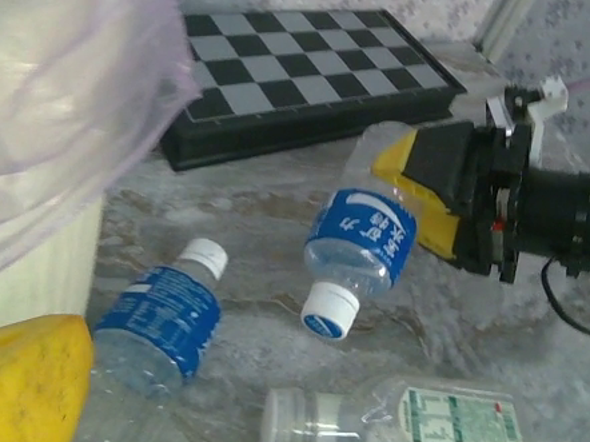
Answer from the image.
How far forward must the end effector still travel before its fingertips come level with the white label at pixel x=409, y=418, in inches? 5.3 inches
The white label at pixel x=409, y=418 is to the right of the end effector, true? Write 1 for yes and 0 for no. 1
